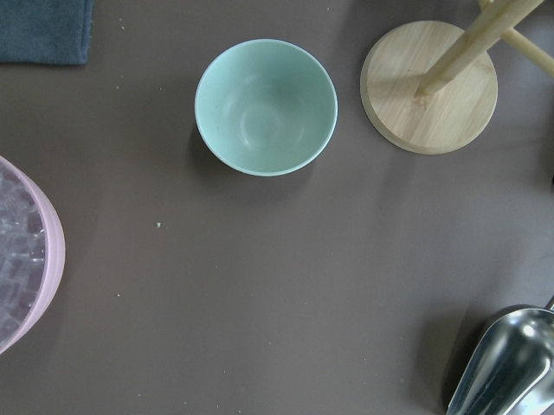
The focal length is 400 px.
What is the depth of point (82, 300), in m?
0.406
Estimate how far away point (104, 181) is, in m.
0.420
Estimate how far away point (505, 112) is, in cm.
44.5
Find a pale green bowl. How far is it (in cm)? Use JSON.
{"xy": [266, 105], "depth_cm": 42.4}
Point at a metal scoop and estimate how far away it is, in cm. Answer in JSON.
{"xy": [508, 375], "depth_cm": 39.3}
